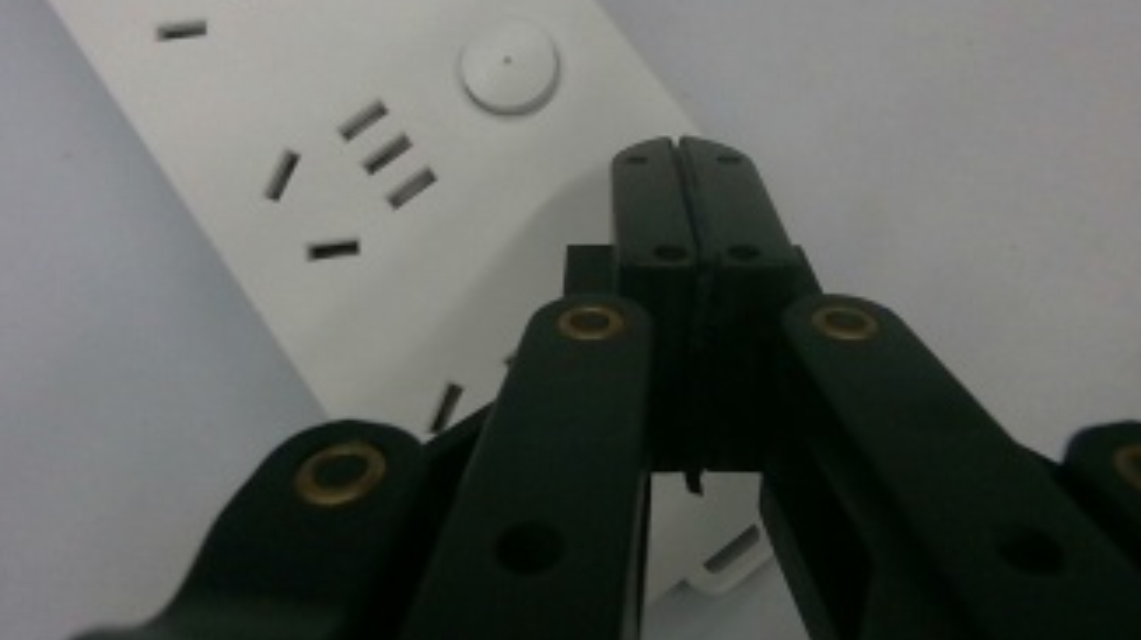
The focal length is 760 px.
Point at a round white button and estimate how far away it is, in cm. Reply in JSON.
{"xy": [509, 68], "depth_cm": 11.5}
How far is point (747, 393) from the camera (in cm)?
8.2
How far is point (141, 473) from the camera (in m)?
0.137
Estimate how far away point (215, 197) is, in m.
0.114
